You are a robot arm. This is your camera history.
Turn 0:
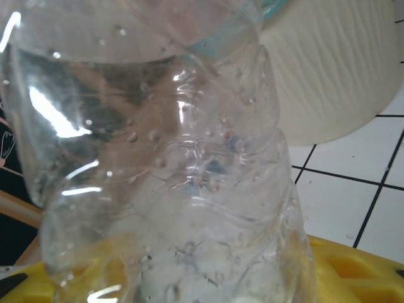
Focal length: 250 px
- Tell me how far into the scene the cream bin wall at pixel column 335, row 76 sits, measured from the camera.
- 27.5 cm
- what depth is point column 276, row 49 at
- 25.0 cm
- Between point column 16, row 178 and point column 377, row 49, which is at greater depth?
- point column 16, row 178
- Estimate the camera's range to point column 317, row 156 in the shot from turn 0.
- 35.5 cm
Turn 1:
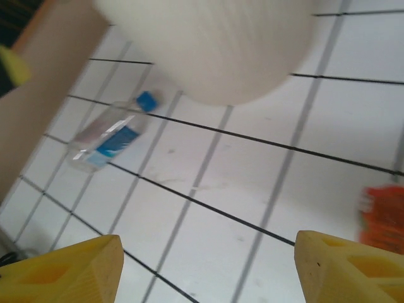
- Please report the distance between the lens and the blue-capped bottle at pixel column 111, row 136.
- 37.4 cm
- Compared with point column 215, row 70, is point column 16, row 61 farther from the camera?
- no
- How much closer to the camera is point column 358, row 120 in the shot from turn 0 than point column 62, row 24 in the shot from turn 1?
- 25.8 cm
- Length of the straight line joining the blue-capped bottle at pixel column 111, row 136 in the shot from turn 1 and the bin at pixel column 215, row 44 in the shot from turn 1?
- 21.6 cm
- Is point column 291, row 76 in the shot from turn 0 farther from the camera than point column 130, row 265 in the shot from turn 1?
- no
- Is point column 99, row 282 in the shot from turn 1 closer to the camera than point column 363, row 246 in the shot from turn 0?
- yes
